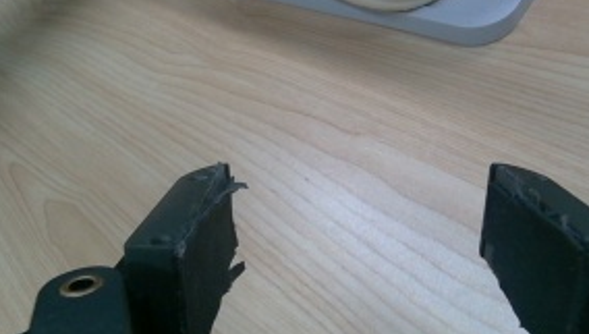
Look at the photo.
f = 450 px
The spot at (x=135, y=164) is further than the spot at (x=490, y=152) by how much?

7.7 centimeters

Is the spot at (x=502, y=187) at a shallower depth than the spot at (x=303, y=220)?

yes

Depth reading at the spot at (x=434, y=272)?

17.5 centimeters

